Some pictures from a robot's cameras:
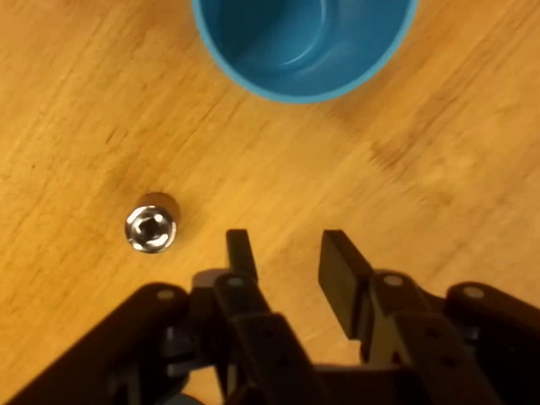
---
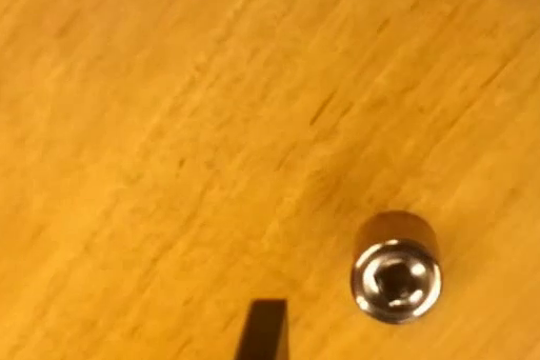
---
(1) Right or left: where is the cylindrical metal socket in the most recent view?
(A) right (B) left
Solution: A
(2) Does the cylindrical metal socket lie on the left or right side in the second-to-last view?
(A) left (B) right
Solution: A
